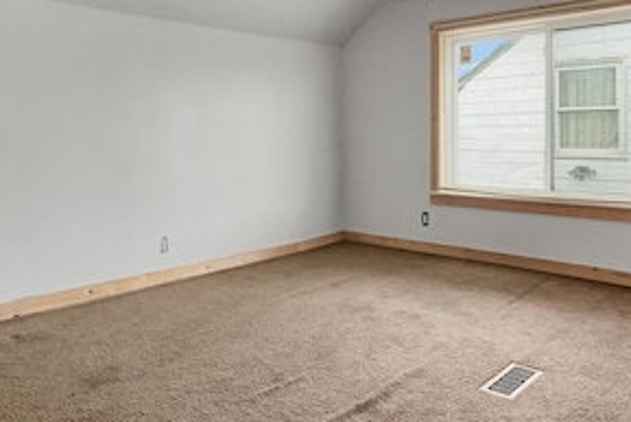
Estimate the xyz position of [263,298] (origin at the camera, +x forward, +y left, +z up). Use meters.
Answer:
(4.69, 0.41, -0.66)

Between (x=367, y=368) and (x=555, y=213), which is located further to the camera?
(x=555, y=213)

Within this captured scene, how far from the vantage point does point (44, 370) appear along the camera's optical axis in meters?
3.38

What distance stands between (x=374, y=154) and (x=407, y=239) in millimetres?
1015

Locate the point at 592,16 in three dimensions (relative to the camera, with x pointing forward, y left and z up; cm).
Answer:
(477, -237, 167)

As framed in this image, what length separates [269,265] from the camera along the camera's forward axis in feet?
19.0

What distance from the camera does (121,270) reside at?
4.92 m

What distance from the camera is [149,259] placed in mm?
5125

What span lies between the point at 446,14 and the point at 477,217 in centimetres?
205

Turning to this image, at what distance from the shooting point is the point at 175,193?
17.3ft

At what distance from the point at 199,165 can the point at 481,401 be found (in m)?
3.42

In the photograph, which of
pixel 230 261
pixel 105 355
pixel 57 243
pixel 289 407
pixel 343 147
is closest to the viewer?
pixel 289 407

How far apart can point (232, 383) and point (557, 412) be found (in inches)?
62.7

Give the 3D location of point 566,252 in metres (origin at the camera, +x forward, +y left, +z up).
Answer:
(5.12, -2.19, -0.33)

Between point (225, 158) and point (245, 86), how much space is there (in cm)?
76

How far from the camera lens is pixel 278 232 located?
6.25 metres

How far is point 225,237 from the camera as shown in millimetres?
5743

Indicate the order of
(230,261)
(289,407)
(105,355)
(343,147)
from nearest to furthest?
(289,407) → (105,355) → (230,261) → (343,147)

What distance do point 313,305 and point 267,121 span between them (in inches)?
90.3

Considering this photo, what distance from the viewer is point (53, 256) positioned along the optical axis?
14.8 feet

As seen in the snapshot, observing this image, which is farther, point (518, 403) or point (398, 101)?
point (398, 101)

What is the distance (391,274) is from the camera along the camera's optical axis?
5.31 m

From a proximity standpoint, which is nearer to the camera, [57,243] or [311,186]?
[57,243]
